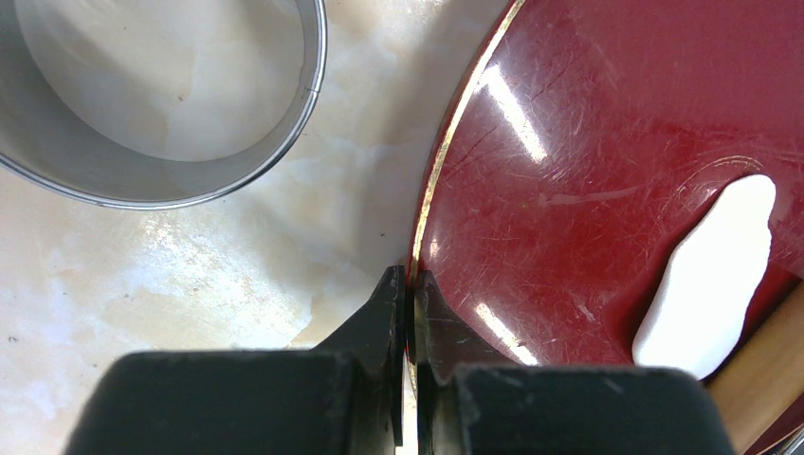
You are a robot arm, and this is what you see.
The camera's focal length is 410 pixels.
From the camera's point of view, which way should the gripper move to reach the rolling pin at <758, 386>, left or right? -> right
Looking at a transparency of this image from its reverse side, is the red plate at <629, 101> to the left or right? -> left
